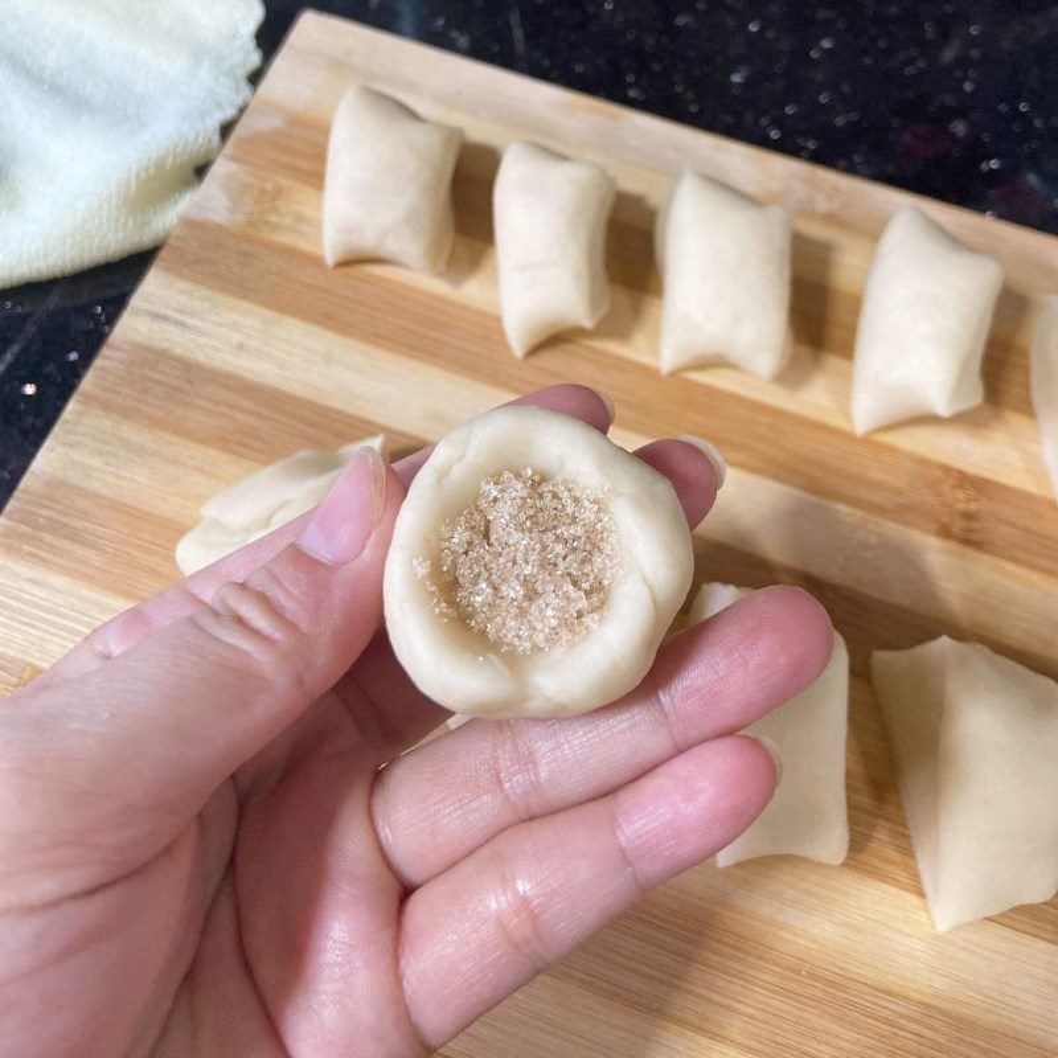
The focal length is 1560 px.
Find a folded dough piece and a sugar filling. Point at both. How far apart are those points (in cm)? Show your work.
Folded dough piece: at (802, 758), depth ≈ 26.8 cm
Sugar filling: at (527, 562), depth ≈ 21.7 cm
Difference across the image ≈ 5.9 cm
Depth difference = 26.8 − 21.7 = 5.1 cm
Total distance = √(difference across the image² + depth difference²) = √(5.9² + 5.1²) = 7.8 cm
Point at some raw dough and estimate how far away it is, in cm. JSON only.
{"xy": [504, 653], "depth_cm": 22.1}
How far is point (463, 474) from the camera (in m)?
0.224
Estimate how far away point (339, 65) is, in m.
0.338
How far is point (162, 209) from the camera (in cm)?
33.5
